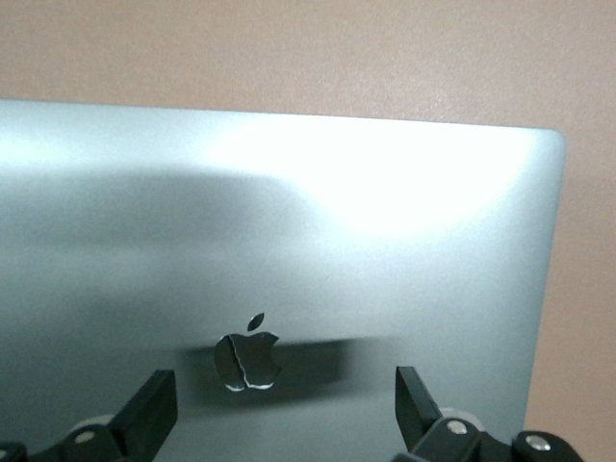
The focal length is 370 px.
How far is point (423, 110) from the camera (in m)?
0.172
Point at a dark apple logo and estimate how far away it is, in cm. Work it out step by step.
Location: (248, 350)
Edge pixels: (214, 364), (273, 359)
Apparent size = √((273 − 214)² + (364 − 359)²) = 59 px
Physical size ≈ 2.7 cm
Depth = focal length × physical size ÷ apparent size = 370 × 2.7 ÷ 59 = 16.9 cm
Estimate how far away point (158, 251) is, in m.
0.159
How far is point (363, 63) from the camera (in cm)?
16.4
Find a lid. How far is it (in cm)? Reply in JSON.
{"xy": [289, 222], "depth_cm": 16.6}
